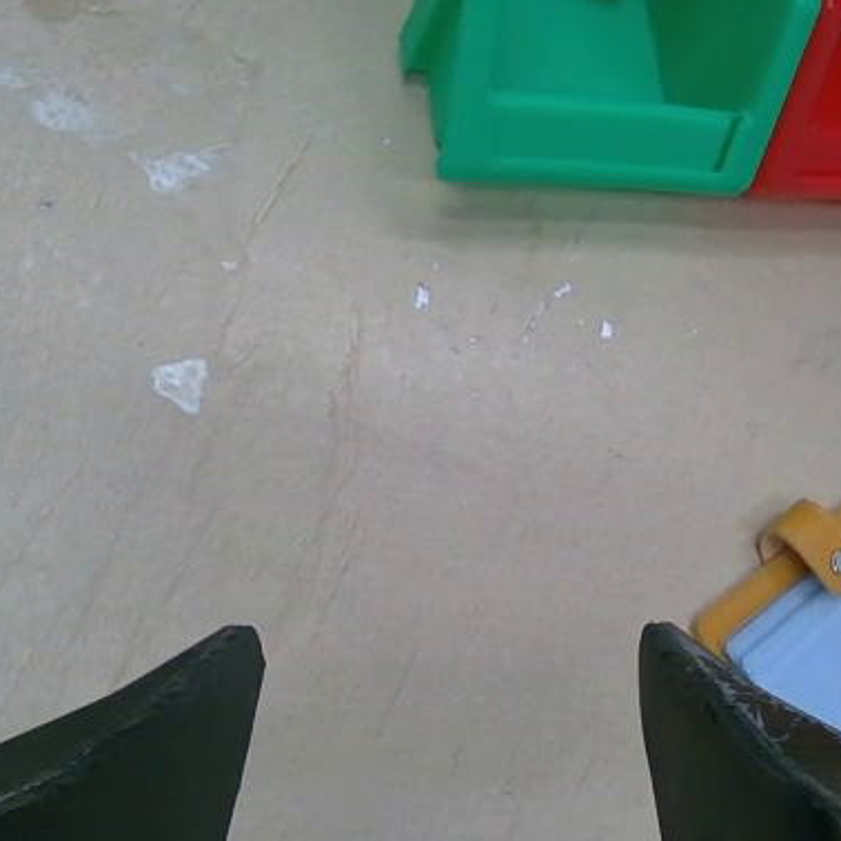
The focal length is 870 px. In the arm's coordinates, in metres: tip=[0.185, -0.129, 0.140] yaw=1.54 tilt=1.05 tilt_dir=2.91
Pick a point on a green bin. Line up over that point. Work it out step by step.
Green bin: pixel (697, 38)
Where the gripper would land: (322, 653)
Gap right in the picture ≈ 0.125 m
Gap up in the picture ≈ 0.227 m
Picture right, in the arm's axes = (cos(yaw), sin(yaw)) = (cos(1.54), sin(1.54)) = (0.031, 1.000)
Picture up, in the arm's axes = (-sin(yaw), cos(yaw)) = (-1.000, 0.031)
Move = gap right · picture right + gap up · picture up = 0.125 · (0.031, 1.000) + 0.227 · (-1.000, 0.031) = (-0.223, 0.132) m
Target = tip + move = (0.185, -0.129) + (-0.223, 0.132) = (-0.038, 0.003) m
Distance to move = √((-0.223)² + 0.132²) = 0.259 m
Lined up already (within 0.02 m)? 0.259 ≥ 0.02, so no
